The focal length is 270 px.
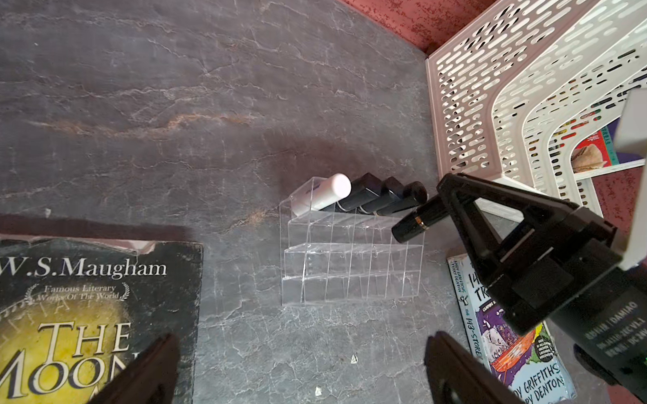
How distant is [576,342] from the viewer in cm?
18.0

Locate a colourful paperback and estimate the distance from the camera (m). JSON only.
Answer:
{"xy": [516, 350], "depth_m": 0.398}

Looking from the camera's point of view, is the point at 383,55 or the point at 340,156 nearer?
the point at 340,156

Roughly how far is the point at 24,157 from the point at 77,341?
12.8 cm

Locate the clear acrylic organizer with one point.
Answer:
(350, 270)

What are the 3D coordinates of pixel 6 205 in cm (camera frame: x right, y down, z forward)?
(-21.4, 0.2, 17.0)

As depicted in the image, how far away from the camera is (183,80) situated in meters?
0.258

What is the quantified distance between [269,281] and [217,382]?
3.27 inches

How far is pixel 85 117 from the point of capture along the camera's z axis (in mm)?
205

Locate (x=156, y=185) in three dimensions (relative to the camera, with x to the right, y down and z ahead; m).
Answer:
(-0.142, -0.013, 0.223)

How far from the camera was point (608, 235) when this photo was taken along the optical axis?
0.559 ft

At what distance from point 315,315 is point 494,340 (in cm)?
26.3

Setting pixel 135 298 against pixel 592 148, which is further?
pixel 592 148

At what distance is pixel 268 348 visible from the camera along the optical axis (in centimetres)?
24.5

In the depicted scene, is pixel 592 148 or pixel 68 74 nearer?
pixel 68 74

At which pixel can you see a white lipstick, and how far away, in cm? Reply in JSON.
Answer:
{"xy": [327, 193], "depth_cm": 21.0}

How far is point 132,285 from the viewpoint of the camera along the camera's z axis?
0.184 meters

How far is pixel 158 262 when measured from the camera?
0.195 metres

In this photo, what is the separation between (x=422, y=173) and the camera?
1.414ft

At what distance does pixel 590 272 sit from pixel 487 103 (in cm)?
32.3
